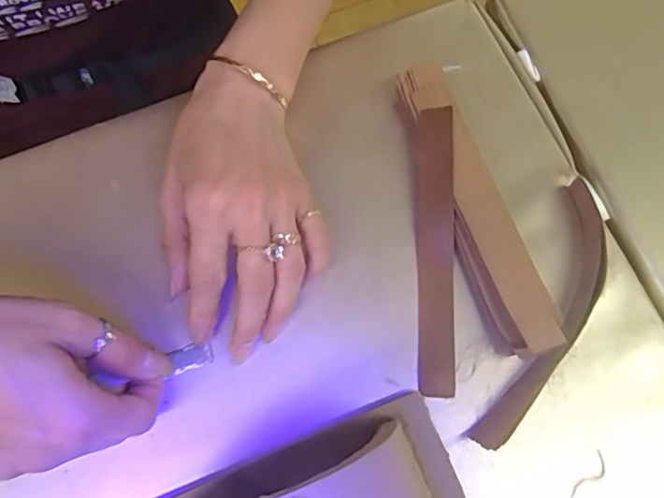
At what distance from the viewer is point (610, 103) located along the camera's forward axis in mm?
353

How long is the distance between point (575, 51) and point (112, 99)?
0.306 m

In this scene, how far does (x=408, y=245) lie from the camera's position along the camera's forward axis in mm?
322

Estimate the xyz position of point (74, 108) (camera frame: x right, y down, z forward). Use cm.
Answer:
(-16.9, -9.2, 36.8)

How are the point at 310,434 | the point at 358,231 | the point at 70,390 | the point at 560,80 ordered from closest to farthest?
the point at 70,390 < the point at 310,434 < the point at 358,231 < the point at 560,80

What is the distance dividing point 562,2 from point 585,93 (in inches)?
2.64

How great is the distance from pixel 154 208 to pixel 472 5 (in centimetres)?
24.4

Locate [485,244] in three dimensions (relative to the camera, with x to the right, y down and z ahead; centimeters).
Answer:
(8.4, -0.2, 30.7)

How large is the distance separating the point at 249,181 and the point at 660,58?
0.280 m

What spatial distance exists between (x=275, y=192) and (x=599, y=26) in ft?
0.816

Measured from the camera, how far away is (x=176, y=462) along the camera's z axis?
11.39 inches

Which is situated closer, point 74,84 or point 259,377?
point 259,377

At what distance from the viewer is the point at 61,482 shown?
28.6cm

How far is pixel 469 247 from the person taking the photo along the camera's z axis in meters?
0.313

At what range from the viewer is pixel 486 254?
1.003ft

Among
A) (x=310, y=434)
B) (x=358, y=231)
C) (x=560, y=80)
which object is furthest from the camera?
(x=560, y=80)

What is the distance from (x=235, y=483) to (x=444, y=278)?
6.11 inches

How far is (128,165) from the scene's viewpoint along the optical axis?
0.335 meters

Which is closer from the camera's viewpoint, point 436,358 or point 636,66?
point 436,358

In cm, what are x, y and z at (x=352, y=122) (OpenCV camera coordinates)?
(1.2, -7.8, 34.6)

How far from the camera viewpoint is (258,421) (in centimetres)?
29.6

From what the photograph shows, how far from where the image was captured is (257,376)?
303mm

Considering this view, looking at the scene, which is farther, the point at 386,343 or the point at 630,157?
the point at 630,157
